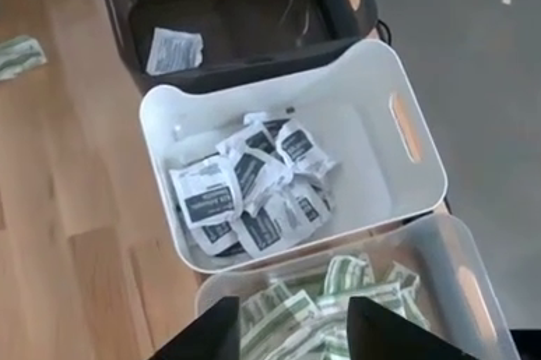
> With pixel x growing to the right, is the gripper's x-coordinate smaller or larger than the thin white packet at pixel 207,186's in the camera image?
larger
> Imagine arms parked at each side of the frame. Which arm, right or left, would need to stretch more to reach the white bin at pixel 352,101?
left
